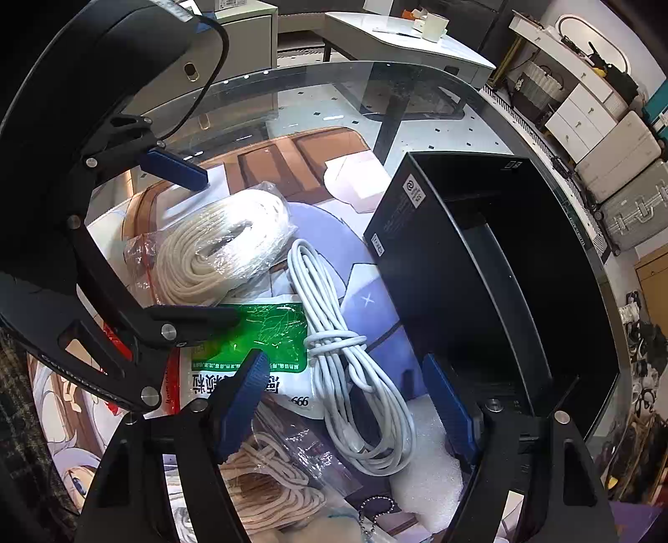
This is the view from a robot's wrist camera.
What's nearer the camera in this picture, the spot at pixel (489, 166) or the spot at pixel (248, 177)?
the spot at pixel (489, 166)
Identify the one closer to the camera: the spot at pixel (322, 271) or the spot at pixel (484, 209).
the spot at pixel (322, 271)
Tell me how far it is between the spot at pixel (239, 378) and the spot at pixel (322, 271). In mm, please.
around 76 mm
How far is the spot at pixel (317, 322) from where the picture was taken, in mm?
around 125 mm
